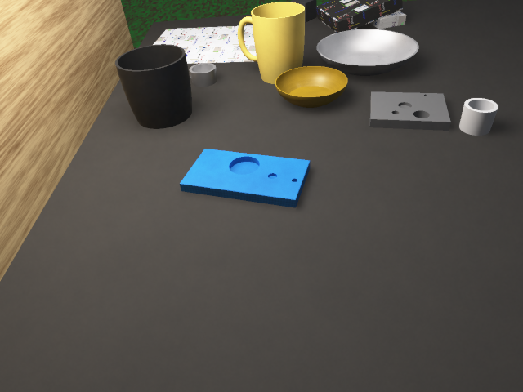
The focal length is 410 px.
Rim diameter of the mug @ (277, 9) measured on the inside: 3.2 in
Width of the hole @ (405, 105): 0.7 in
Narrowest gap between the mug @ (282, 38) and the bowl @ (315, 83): 0.4 in
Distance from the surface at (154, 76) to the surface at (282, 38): 8.3 in
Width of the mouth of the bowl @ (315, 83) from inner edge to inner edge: 4.2 in
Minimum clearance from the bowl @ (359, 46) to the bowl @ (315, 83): 0.5 in
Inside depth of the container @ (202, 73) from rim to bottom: 0.7 in
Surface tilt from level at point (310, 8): 90°
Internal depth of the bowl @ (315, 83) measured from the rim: 1.0 in
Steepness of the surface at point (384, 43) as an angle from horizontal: 42°
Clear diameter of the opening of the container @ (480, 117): 1.2 in
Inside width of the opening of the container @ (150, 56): 3.6 in
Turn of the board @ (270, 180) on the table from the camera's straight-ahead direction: 69°
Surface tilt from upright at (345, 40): 41°
